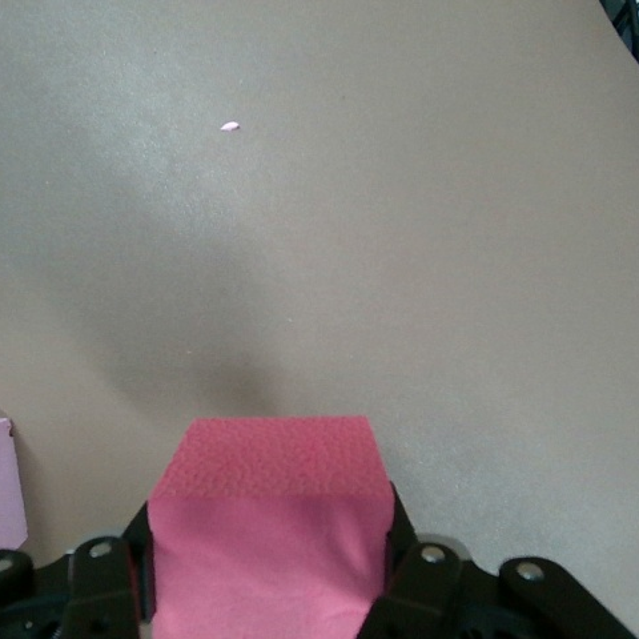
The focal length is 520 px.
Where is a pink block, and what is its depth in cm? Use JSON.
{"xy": [272, 509], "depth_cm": 12.2}
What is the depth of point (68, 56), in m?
0.246
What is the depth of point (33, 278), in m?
0.253
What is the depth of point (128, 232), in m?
0.254
